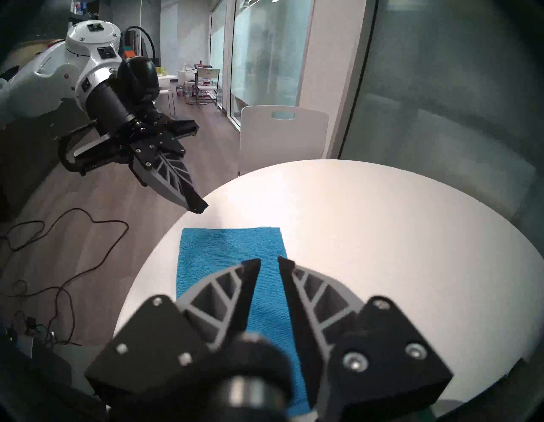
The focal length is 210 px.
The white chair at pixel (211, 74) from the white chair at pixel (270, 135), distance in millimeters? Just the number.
4200
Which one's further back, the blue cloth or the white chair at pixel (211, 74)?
white chair
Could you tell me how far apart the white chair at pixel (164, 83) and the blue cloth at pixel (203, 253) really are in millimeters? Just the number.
3747
